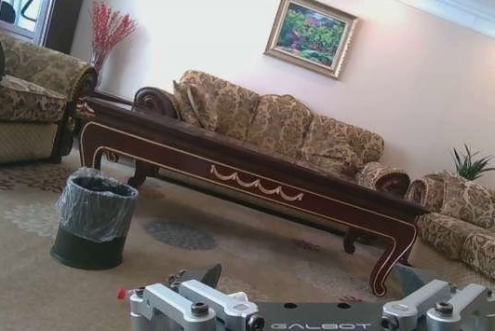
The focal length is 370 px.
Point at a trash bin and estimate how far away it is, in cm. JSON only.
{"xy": [95, 203], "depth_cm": 113.8}
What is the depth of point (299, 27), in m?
3.589
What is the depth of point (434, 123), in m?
3.805
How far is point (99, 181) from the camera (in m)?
1.305
